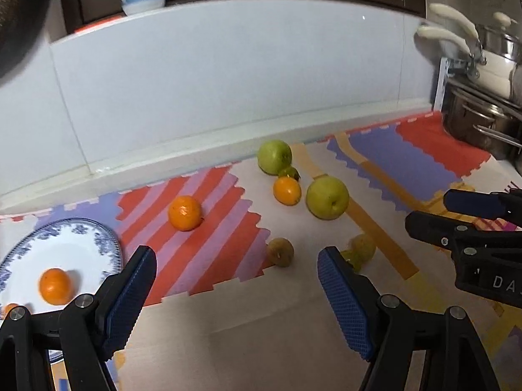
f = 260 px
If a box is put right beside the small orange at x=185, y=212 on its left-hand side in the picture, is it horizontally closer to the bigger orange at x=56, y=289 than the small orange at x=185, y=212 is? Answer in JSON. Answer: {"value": "yes"}
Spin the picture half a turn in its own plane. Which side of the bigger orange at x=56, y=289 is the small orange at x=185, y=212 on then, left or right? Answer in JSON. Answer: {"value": "left"}
